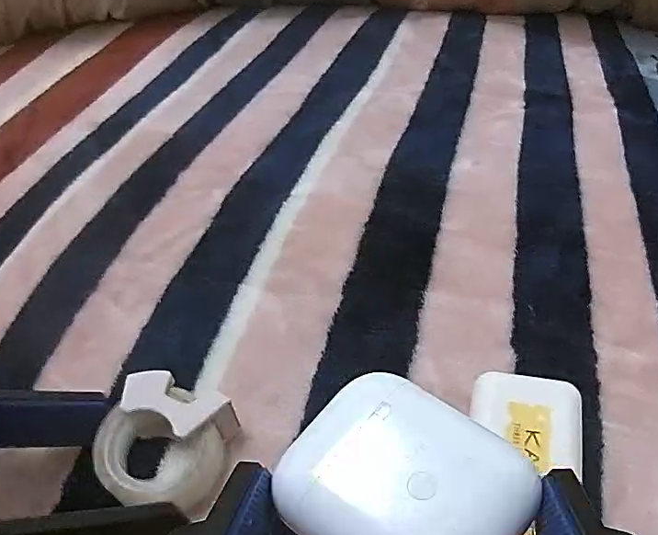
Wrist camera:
[INFO] extra camera distance point (480, 78) compared to point (652, 373): 18.8 cm
[INFO] white earbud case in frame: true
